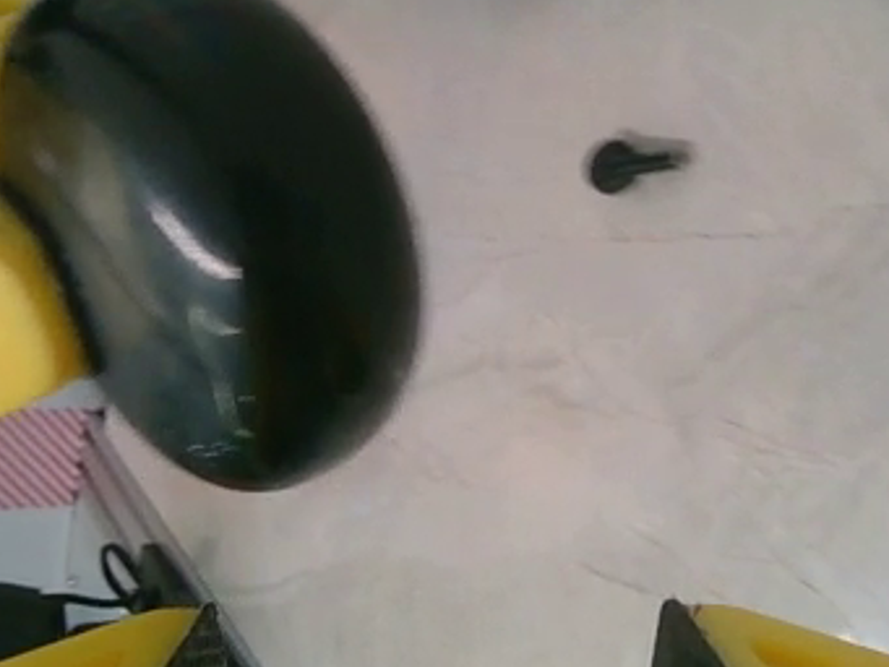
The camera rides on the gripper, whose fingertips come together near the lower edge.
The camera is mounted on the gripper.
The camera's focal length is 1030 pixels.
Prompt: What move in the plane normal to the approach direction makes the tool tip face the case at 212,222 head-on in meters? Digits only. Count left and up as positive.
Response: 0.017, 0.043

